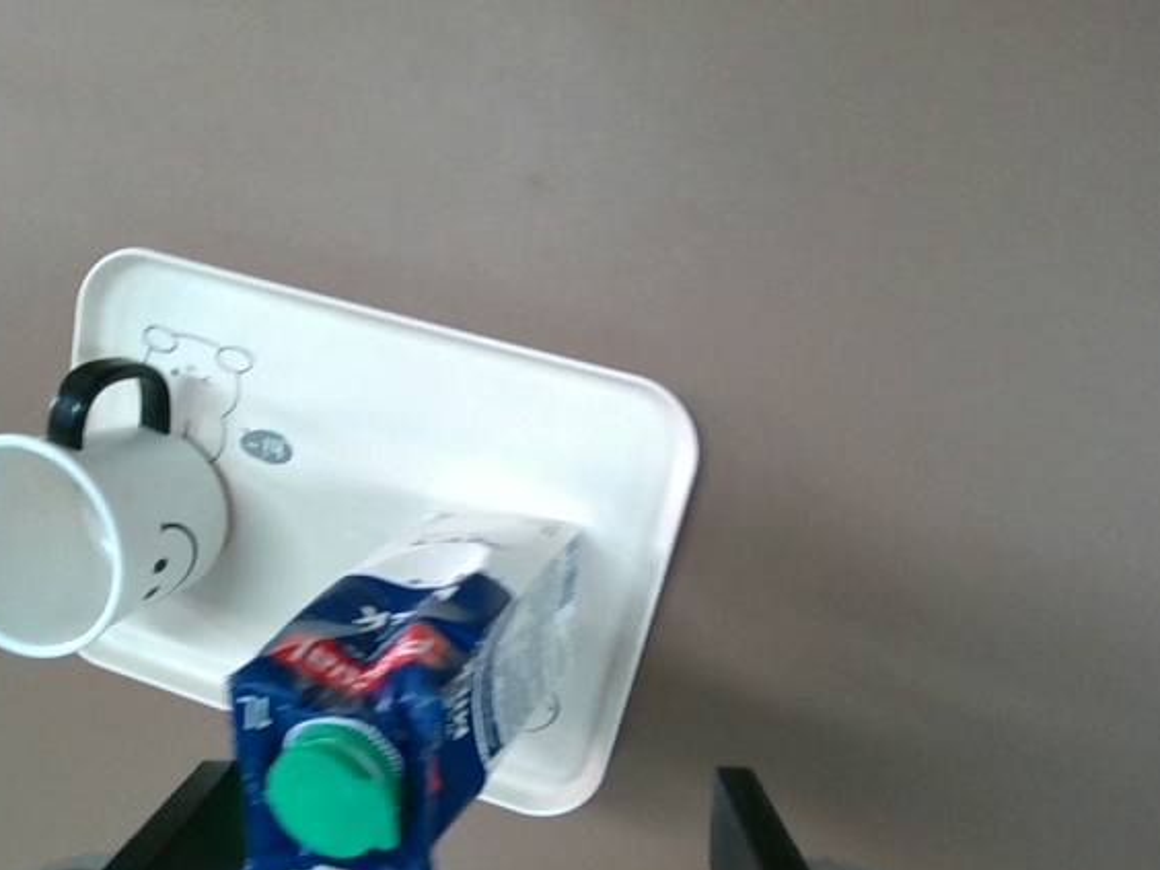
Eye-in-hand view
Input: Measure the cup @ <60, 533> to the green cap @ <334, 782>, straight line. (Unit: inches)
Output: 11.2 inches
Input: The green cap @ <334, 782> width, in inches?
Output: 1.3 inches
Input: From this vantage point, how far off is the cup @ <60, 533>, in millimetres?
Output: 394 millimetres
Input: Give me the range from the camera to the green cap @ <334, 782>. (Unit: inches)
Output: 7.4 inches
